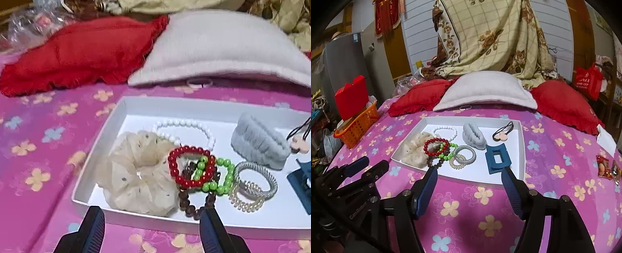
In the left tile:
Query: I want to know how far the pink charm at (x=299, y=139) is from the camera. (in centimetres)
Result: 33.5 centimetres
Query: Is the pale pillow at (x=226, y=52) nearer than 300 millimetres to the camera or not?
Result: no
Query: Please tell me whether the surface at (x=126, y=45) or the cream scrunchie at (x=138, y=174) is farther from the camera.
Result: the surface at (x=126, y=45)
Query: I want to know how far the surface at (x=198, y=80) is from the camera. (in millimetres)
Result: 501 millimetres
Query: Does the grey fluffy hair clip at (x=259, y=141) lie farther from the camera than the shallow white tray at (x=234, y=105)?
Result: no
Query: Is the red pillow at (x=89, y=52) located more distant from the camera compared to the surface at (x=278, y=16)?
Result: no
